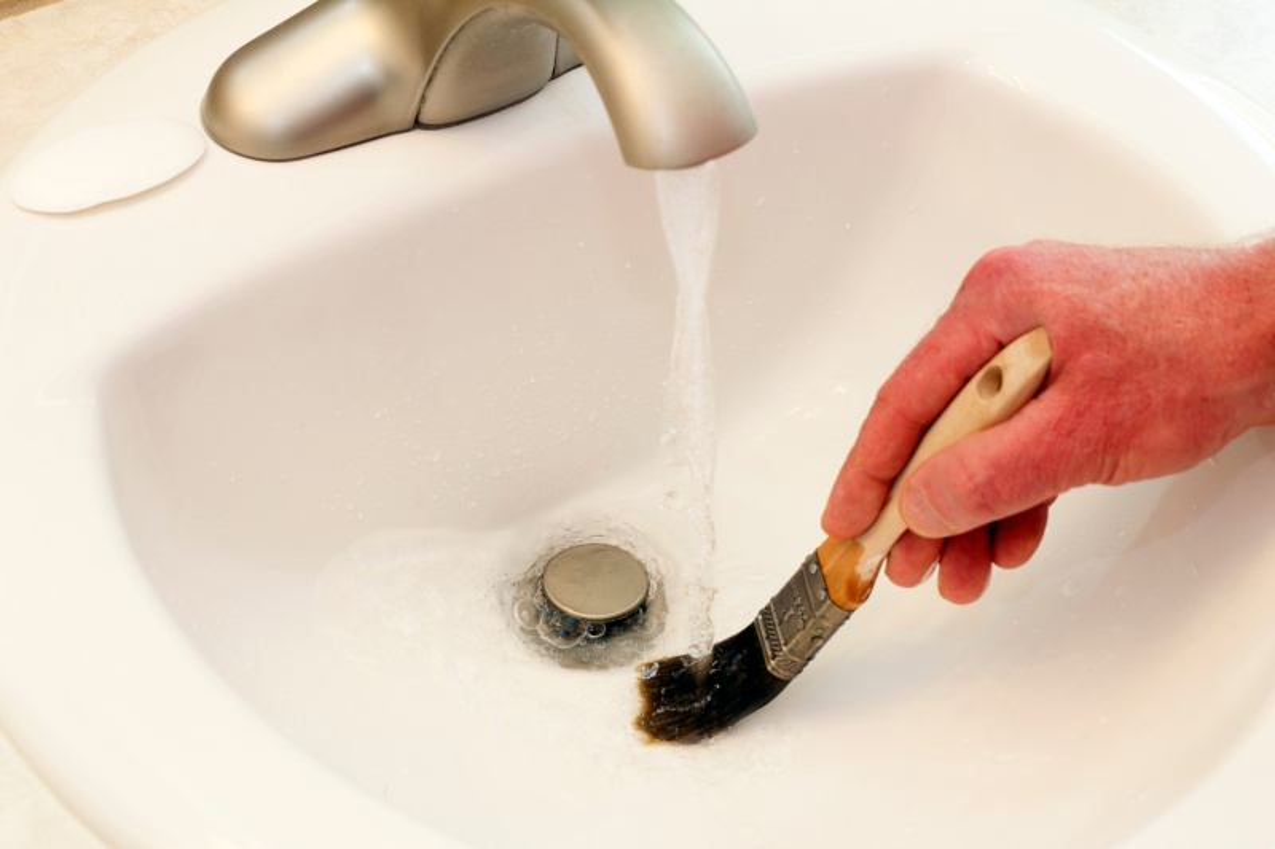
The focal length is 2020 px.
Between the metal drain stopper and the wooden brush handle located at 944,430, the object deeper in the scene is the metal drain stopper.
The real-world width of the metal drain stopper is close to 0.040 m.
The true width of the paint brush is 0.023 m.
